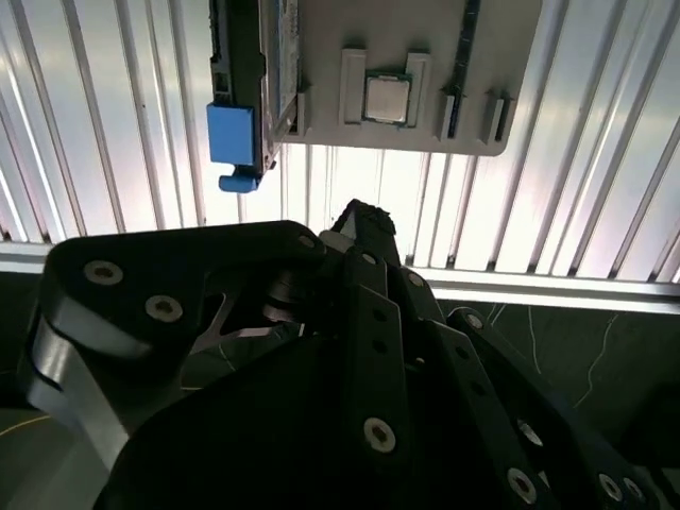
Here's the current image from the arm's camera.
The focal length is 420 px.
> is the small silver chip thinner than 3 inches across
Yes.
